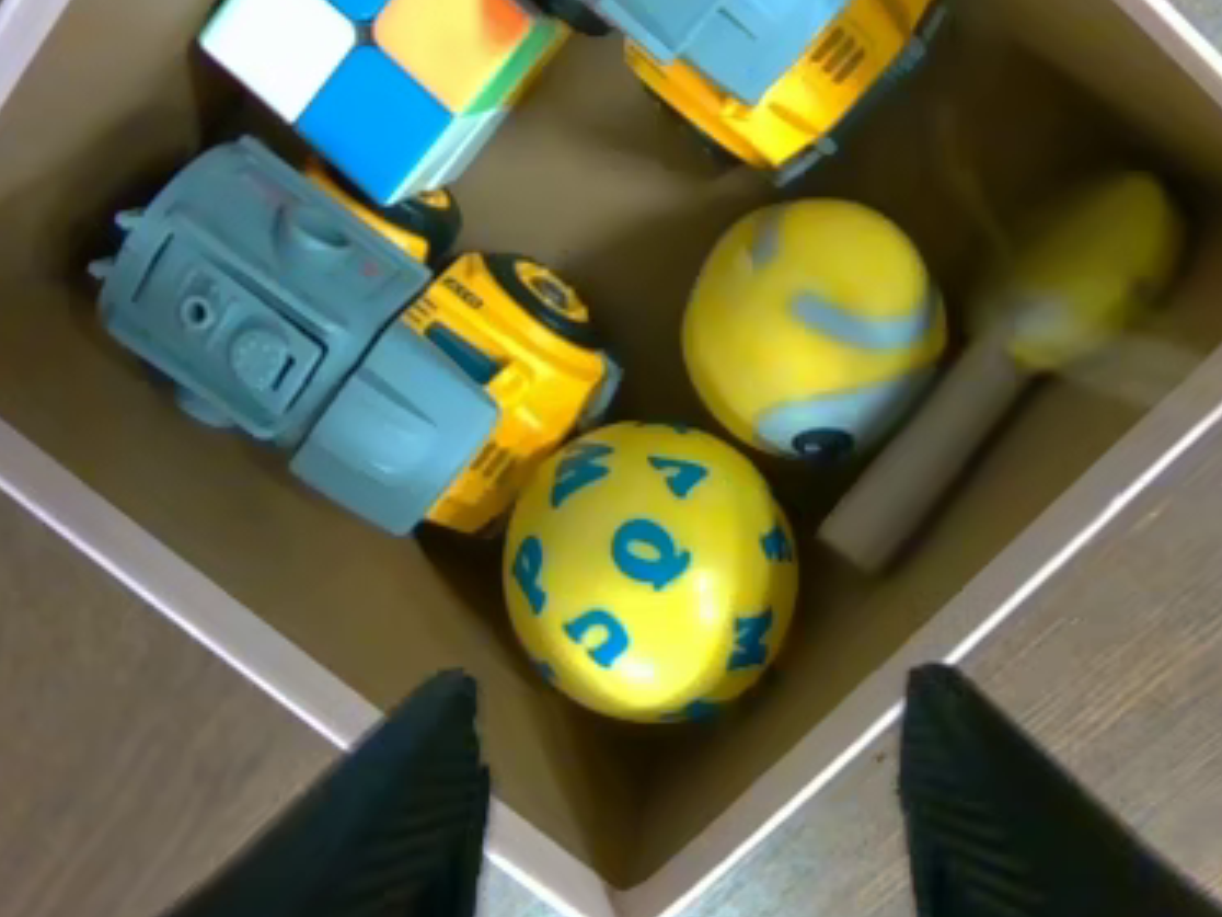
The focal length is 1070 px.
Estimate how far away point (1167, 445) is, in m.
0.174
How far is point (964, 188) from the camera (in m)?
0.259
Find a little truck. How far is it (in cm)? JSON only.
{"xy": [418, 376], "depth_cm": 21.1}
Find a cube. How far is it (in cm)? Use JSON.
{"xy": [376, 34], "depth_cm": 21.1}
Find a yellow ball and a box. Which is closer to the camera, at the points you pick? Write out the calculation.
Yellow ball: pixel (652, 550), depth ≈ 21.0 cm
Box: pixel (1039, 116), depth ≈ 25.3 cm
Depths: 21.0 < 25.3
Closer to the camera: yellow ball
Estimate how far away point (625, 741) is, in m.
0.248
